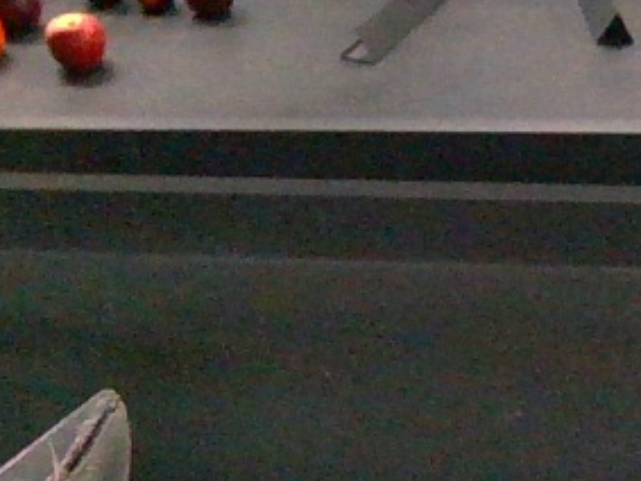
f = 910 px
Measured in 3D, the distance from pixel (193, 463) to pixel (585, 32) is 830 millimeters.
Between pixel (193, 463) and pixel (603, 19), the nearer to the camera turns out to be pixel (193, 463).
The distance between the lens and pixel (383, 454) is 626 millimeters.
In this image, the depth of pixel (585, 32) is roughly 1189 millimeters.
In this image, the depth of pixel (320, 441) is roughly 643 millimeters.
